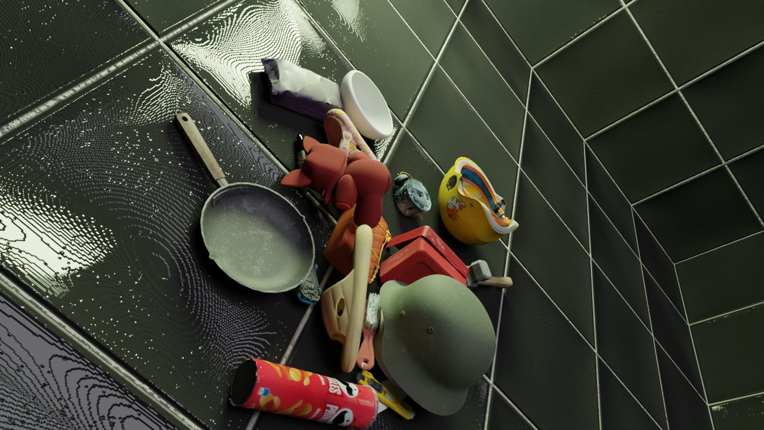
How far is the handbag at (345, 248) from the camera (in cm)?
110.5
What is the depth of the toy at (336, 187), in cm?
106.8
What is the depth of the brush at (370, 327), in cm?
99.8
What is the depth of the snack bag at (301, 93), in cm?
118.3
